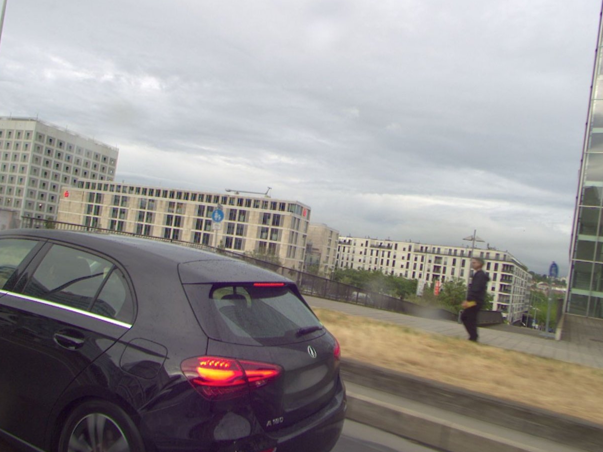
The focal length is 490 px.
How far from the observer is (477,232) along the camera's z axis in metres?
35.7

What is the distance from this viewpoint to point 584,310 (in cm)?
3815

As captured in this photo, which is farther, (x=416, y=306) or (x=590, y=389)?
(x=416, y=306)

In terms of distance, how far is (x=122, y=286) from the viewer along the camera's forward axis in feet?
8.87

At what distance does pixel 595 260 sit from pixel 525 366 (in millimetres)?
32457

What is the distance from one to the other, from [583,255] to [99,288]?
41.6 meters

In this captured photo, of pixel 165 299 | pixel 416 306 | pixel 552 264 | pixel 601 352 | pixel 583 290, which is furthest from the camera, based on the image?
pixel 416 306

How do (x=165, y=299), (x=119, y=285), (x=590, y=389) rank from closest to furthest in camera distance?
(x=119, y=285) < (x=165, y=299) < (x=590, y=389)

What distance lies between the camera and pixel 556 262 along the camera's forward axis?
60.2 feet

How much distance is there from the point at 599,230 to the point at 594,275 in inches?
117

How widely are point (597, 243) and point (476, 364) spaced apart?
111 feet

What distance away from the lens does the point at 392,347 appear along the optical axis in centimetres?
669

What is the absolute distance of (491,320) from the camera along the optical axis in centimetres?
4293

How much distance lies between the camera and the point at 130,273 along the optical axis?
2793 mm

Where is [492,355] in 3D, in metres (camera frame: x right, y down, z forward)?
(2.92, 1.93, 7.77)

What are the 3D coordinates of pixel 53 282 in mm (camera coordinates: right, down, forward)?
(-1636, 358, 3132)

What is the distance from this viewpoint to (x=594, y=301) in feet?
114

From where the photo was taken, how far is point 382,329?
8628mm

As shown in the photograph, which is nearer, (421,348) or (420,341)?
(421,348)

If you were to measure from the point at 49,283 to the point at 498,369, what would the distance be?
5.49 meters

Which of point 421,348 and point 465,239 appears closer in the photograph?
point 421,348

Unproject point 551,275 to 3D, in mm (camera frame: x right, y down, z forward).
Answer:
(8819, 1706, 18174)

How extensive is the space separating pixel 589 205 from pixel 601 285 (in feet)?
19.0
